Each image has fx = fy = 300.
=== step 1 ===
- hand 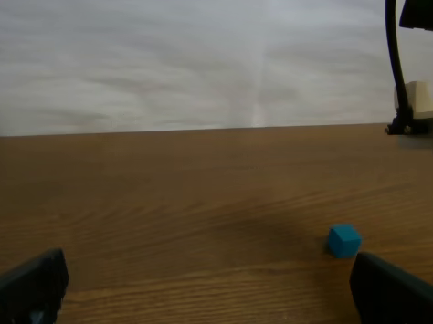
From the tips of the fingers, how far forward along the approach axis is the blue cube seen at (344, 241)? 19.6 cm.
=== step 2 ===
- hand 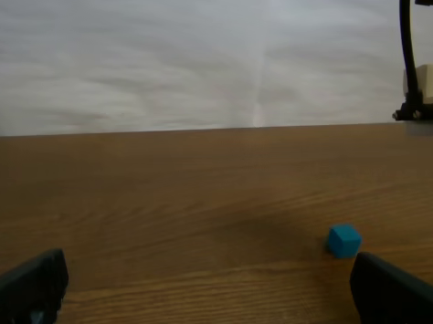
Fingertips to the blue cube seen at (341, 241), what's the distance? 28.9 cm.
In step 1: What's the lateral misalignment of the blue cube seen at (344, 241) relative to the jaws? Right: 14.5 cm.
